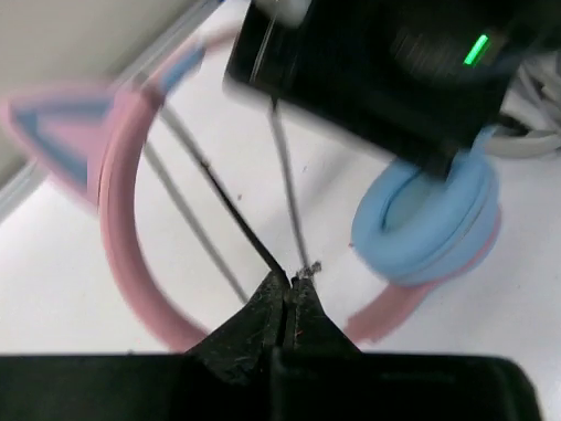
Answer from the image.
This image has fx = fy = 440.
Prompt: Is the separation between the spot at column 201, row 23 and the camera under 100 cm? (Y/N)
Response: Y

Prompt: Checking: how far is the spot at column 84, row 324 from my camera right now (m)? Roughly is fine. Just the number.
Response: 0.44

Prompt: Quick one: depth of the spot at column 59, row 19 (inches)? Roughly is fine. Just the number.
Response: 19

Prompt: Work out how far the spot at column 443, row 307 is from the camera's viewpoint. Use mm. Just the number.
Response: 387

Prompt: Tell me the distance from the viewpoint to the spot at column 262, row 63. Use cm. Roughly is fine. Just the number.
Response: 14

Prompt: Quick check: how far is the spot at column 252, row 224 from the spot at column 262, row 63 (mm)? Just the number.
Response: 314

